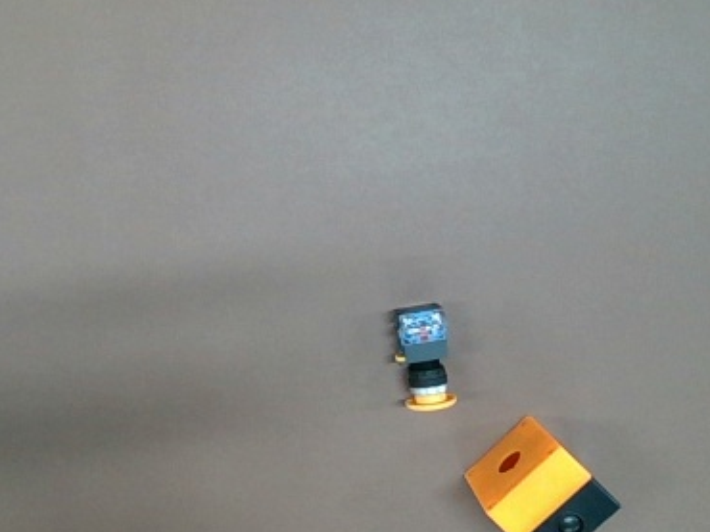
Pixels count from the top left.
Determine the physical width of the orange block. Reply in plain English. Something like 7.0cm.
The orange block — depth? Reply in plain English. It's roughly 51.6cm from the lens.
